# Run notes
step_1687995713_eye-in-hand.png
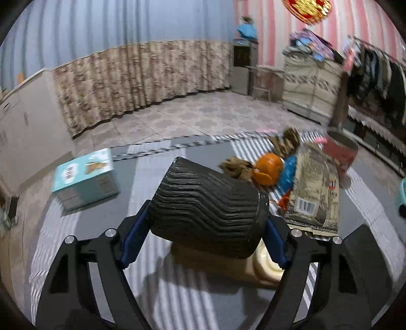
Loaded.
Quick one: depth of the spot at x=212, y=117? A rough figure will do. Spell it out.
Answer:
six feet
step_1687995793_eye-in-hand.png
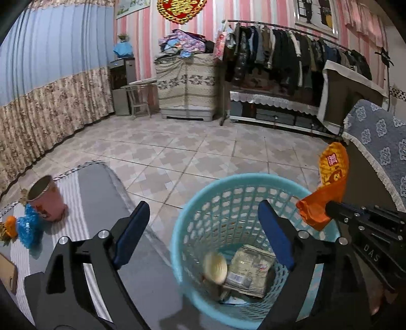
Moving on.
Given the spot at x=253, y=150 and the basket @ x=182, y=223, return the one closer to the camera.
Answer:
the basket @ x=182, y=223
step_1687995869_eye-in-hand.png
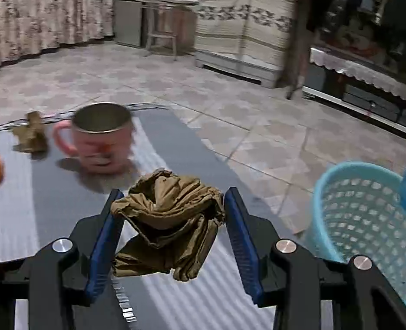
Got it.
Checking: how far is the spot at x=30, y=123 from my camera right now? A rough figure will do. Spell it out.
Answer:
one foot
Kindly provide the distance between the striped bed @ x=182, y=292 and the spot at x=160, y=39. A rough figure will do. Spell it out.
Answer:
nine feet
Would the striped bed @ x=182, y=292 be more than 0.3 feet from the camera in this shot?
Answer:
yes
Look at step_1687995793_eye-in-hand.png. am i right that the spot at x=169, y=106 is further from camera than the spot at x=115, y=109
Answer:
no
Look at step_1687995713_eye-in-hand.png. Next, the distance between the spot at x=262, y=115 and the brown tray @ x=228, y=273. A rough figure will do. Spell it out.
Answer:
six feet
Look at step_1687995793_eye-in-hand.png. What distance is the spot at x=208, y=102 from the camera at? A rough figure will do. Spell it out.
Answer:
six feet
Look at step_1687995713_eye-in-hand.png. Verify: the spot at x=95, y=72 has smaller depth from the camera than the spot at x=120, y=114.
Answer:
yes
